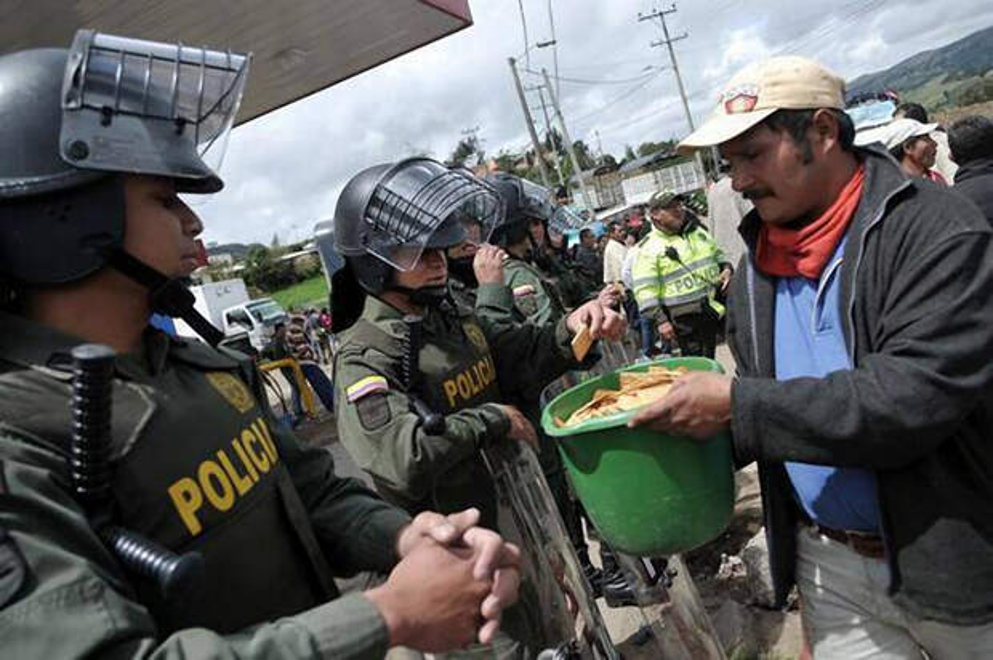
the police officer at pixel (434, 342) width, estimated (cm) = 59
the beige baseball cap max extent (cm) = 27
est. length of the zipper on jacket at pixel (851, 354) (cm) = 58
